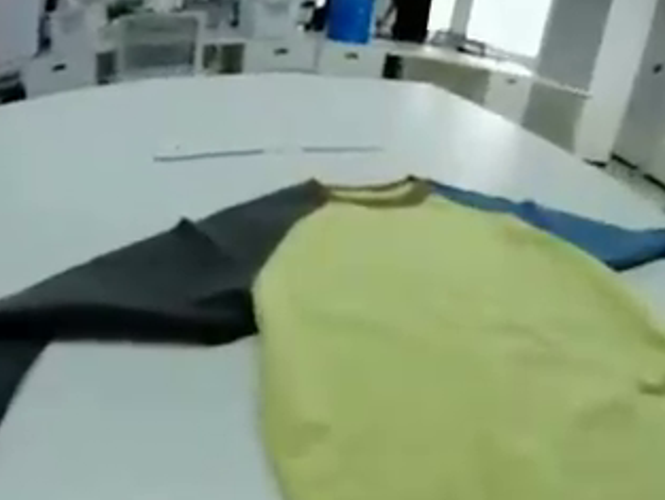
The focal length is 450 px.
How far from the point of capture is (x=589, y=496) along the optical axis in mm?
173

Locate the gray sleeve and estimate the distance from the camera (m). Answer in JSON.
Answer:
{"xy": [75, 315], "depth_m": 0.242}

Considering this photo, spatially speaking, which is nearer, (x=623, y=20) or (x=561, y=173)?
(x=561, y=173)

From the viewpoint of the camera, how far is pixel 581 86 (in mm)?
3744

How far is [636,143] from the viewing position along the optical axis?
415.2cm

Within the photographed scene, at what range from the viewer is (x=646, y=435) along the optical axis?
0.209 m

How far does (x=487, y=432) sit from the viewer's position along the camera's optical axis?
0.208m

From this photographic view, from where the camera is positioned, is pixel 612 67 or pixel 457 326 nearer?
pixel 457 326

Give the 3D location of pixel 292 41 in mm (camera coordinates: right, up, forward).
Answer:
(-249, 1165, 2330)

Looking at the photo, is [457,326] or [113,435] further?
[457,326]

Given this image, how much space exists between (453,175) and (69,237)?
436 millimetres

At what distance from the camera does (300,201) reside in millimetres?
417

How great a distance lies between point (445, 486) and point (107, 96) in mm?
910

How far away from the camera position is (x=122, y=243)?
0.336 m

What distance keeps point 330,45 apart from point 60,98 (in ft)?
6.181

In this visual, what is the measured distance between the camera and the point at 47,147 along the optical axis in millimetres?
539

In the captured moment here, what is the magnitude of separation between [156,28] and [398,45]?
1659 millimetres

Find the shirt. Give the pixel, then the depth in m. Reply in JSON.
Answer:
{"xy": [476, 377], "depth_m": 0.243}

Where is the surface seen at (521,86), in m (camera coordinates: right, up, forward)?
(1.348, 1.272, 3.015)
